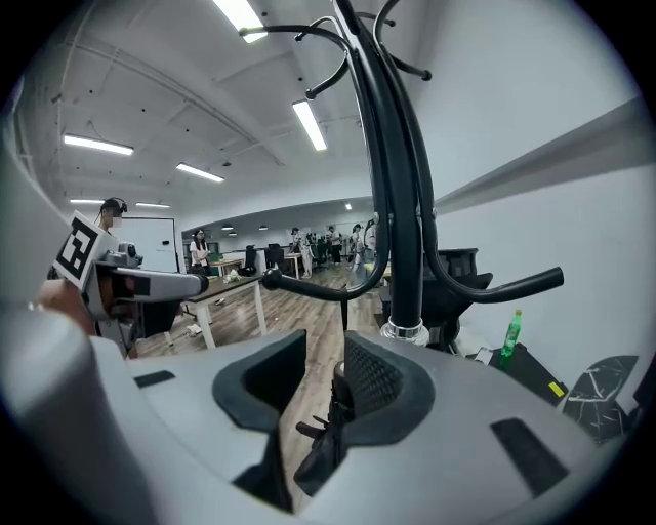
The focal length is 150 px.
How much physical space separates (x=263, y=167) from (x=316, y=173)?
1582 millimetres

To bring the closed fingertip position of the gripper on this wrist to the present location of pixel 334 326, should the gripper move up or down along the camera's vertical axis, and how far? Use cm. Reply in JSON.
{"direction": "down", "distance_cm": 83.1}

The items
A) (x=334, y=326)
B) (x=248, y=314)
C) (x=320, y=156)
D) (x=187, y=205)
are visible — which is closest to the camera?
(x=334, y=326)

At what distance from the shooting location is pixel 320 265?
16.825ft

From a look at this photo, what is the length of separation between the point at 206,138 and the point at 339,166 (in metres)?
3.285

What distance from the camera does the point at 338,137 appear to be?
8.959 ft

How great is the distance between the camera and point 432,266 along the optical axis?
4.99 inches

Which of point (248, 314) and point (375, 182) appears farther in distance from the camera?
point (248, 314)

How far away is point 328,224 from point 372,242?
2068mm

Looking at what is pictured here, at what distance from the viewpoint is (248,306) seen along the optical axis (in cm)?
262.2

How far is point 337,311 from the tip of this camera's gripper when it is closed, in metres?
2.371

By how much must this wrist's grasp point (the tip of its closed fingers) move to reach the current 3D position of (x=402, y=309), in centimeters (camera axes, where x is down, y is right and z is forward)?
(0.0, 8.3, 3.9)

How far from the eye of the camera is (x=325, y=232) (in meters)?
4.811

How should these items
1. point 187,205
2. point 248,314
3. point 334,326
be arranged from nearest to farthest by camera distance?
point 334,326
point 248,314
point 187,205

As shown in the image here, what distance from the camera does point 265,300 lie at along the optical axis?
287.0 cm

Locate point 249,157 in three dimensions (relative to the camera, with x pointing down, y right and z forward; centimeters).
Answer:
(-266.5, -207.0, 342.1)

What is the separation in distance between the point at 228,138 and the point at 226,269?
10.790ft

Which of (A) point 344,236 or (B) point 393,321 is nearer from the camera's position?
(B) point 393,321

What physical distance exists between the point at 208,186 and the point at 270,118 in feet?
11.724

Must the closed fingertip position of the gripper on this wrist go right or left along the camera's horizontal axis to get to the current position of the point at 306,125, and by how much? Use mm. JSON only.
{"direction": "left", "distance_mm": 296}

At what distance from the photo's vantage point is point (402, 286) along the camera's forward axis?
0.468 ft

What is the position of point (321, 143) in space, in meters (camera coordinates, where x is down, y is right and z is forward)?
(-2.012, -0.112, 2.343)

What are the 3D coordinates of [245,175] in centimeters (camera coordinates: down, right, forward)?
(-246.4, -246.8, 400.7)

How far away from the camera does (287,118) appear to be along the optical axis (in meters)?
2.279

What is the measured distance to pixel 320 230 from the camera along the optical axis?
4789 mm

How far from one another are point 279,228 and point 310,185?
5.454 feet
